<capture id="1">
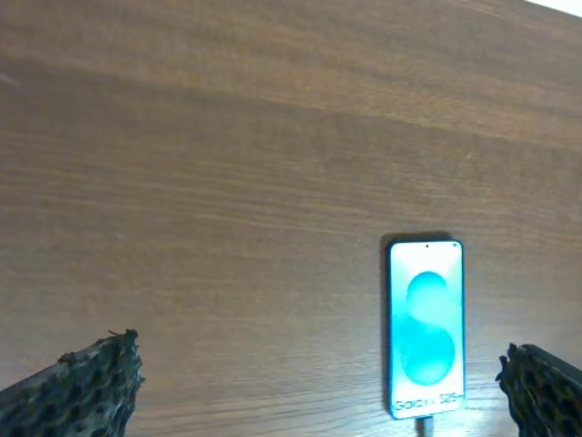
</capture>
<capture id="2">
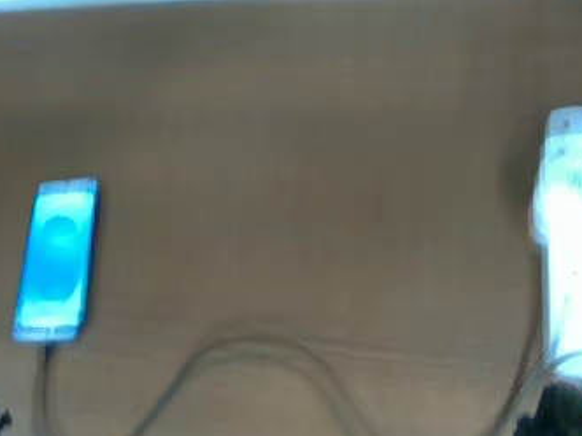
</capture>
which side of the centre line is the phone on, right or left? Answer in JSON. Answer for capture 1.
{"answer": "right"}
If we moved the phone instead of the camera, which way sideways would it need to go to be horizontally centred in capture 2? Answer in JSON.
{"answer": "right"}
